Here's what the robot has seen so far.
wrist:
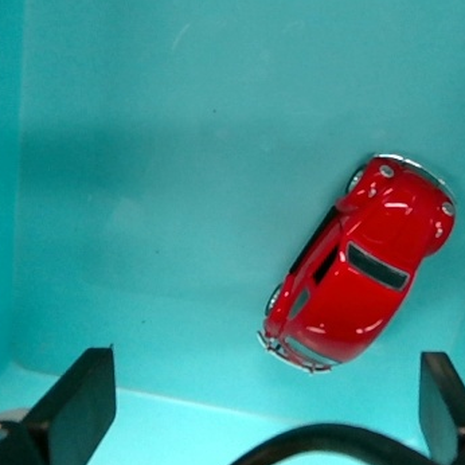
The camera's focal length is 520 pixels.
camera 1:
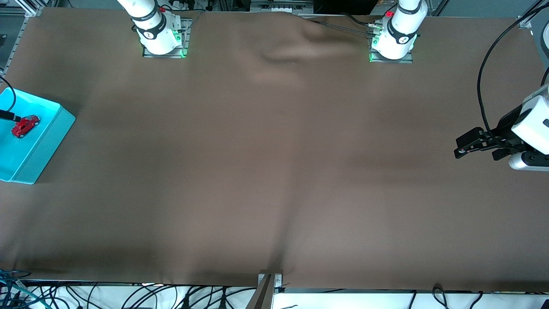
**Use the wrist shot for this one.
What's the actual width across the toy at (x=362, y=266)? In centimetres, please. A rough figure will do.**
5

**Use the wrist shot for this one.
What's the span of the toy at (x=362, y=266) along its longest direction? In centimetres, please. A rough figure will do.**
11

